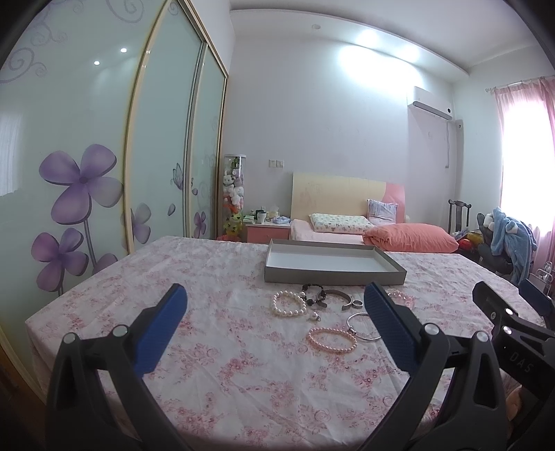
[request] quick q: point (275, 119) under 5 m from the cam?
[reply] yes
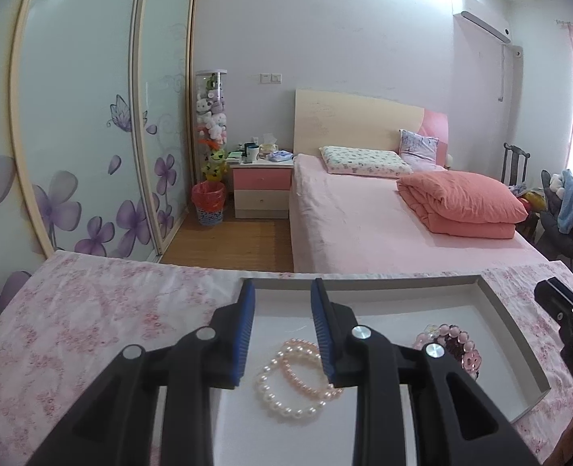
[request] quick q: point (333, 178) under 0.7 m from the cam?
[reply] no
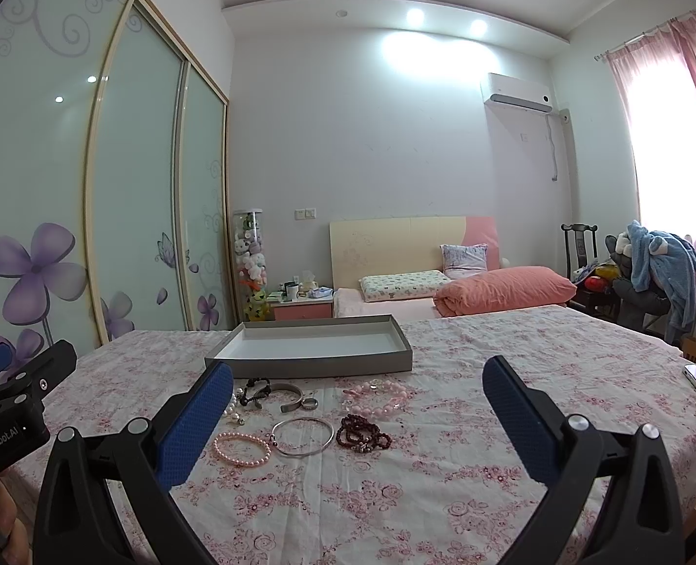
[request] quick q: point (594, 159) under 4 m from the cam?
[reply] yes
